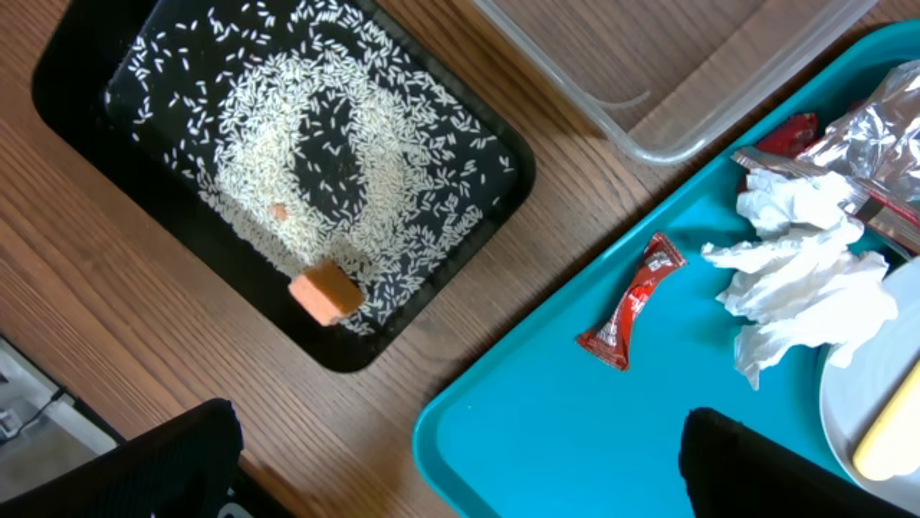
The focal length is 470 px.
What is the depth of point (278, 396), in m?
0.354
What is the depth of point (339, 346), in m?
0.321
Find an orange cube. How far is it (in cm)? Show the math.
Location: (324, 289)
Edges: (305, 272), (348, 314)
Size in the image = √((348 − 305)² + (314 − 272)²) = 60 px
Physical size ≈ 3.7 cm
Depth = focal length × physical size ÷ size in the image = 470 × 3.7 ÷ 60 = 29.0 cm
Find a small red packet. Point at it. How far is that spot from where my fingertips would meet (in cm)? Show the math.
Where the fingertips would meet: at (456, 425), depth ≈ 9.5 cm
Small red packet: at (605, 343), depth ≈ 29.1 cm
Forward = object depth − fingertip depth = 29.1 − 9.5 = 19.6 cm
Right of the fingertips ≈ 9.1 cm
Down from the fingertips ≈ 1.8 cm
Distance = √(forward² + right² + down²) = √(19.6² + 9.1² + 1.8²) = 21.7 cm
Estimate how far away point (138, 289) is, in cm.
34.8
